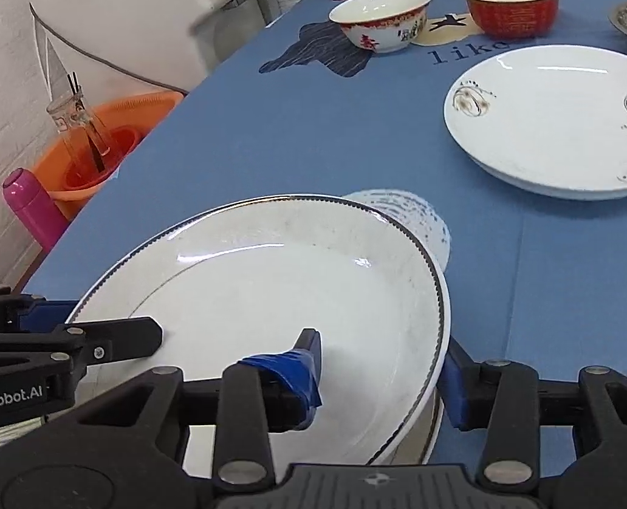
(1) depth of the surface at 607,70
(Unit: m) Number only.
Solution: 0.283
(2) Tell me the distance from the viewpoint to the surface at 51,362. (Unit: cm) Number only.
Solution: 13.3
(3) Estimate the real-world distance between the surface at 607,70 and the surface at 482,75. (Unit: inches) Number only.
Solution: 4.2
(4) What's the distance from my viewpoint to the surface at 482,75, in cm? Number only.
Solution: 31.8
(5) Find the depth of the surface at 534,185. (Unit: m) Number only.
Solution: 0.227
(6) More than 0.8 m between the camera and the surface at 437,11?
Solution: no
